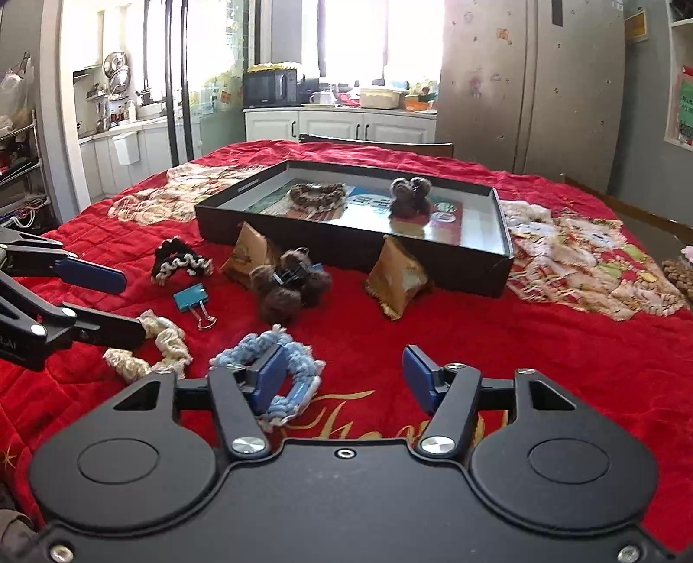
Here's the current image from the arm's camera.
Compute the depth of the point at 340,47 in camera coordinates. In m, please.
~2.021 m
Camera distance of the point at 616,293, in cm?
~25.7 cm
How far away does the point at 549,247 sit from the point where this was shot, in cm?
~31.9 cm
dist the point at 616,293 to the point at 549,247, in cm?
~10.0 cm
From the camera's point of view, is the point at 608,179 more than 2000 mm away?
No
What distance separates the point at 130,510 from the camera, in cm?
~3.1 cm
